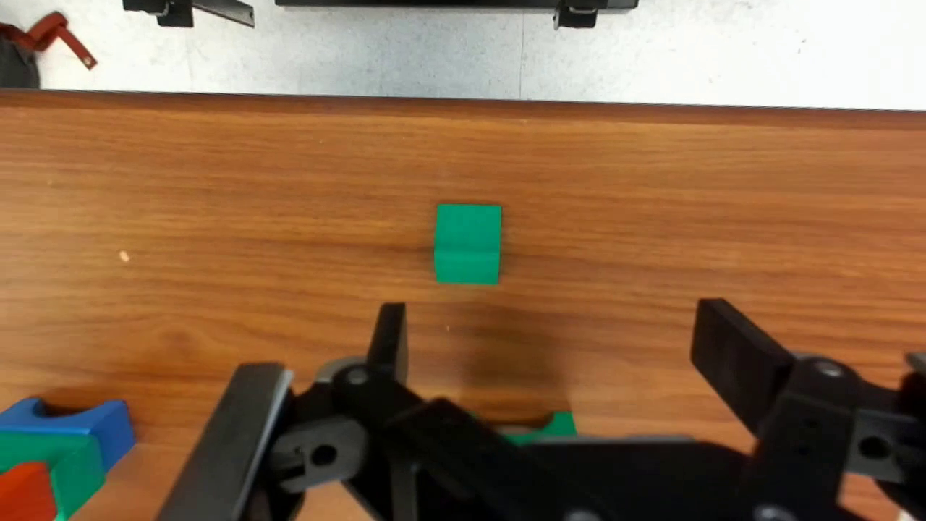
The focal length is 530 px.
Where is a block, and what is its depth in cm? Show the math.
Pixel: (468, 244)
Edge pixels: (466, 284), (468, 204)
Apparent size = √((468 − 466)² + (284 − 204)²) = 80 px
Actual size ≈ 3.6 cm
Depth = focal length × actual size ÷ apparent size = 530 × 3.6 ÷ 80 = 23.9 cm
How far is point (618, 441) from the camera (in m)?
0.096
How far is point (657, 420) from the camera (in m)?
0.267
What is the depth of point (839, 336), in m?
0.245
